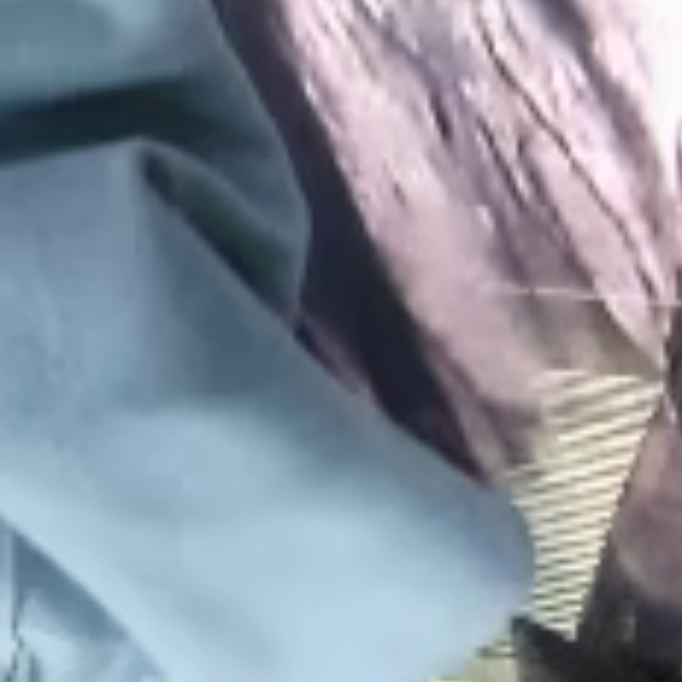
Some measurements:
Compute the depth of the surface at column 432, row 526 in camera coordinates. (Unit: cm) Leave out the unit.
19.5
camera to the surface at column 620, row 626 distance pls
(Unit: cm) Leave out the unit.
25.9
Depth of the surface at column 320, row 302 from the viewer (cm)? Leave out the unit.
22.6
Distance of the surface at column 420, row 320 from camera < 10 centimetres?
No
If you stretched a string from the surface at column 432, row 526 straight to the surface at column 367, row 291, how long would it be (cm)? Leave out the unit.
4.6
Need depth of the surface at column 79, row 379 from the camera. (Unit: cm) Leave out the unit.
17.0
